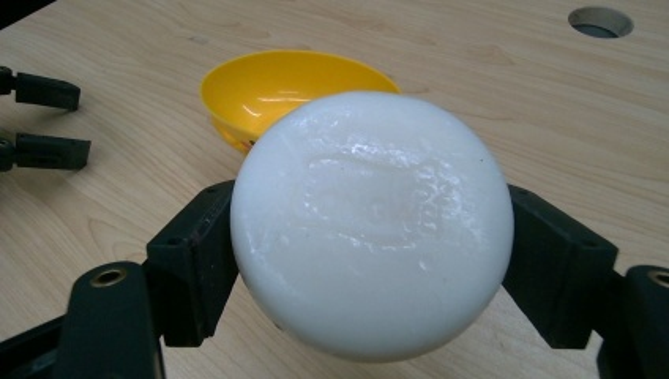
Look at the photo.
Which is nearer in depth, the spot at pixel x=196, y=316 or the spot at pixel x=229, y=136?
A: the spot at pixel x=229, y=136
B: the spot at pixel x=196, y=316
B
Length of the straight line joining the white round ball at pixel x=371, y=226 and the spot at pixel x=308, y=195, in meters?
0.015 m
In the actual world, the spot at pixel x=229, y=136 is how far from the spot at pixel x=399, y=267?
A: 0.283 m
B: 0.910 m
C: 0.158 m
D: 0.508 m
C
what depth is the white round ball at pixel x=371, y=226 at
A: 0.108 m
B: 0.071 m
B
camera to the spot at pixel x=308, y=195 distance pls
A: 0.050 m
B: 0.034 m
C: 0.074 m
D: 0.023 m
C
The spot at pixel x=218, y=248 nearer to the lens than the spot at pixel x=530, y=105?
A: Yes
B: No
A
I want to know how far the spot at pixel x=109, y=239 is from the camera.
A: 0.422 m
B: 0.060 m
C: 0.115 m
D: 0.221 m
D
